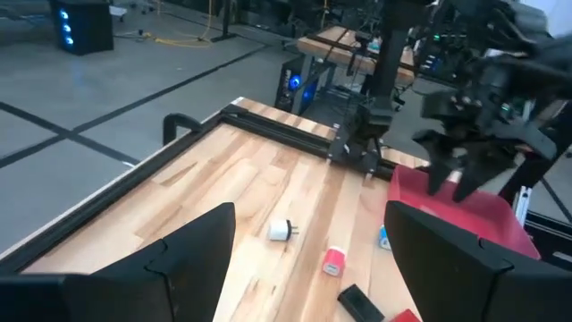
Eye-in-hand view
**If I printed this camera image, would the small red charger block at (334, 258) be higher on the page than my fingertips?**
no

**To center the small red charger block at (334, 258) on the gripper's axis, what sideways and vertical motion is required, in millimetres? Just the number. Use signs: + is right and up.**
[64, -247]

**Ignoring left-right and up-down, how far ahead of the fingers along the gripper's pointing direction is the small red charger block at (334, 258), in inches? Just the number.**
11.4

